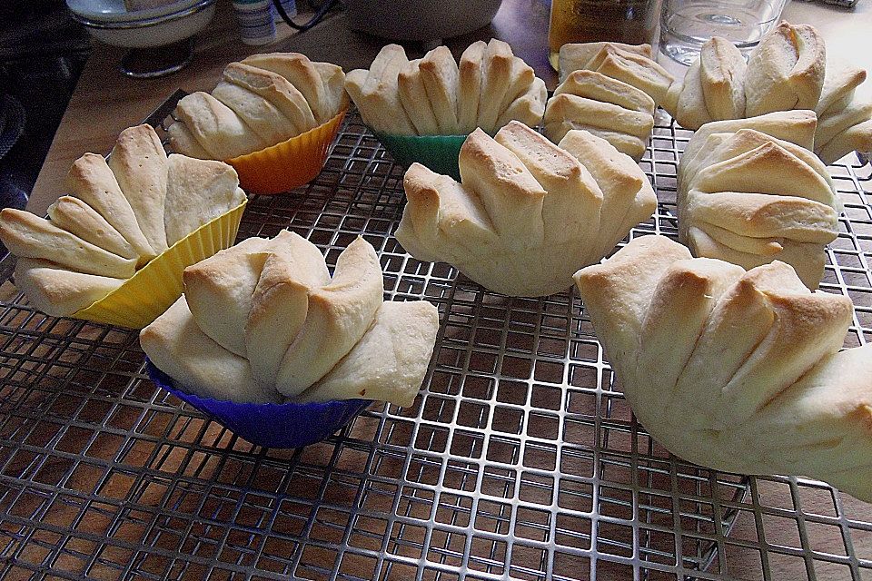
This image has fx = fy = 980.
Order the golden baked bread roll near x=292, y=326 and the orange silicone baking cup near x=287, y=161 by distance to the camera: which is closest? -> the golden baked bread roll
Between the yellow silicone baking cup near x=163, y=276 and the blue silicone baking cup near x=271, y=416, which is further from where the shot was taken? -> the yellow silicone baking cup
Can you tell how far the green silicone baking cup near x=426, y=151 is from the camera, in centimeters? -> 42.4cm
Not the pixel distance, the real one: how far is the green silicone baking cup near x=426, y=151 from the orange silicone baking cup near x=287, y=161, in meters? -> 0.060m
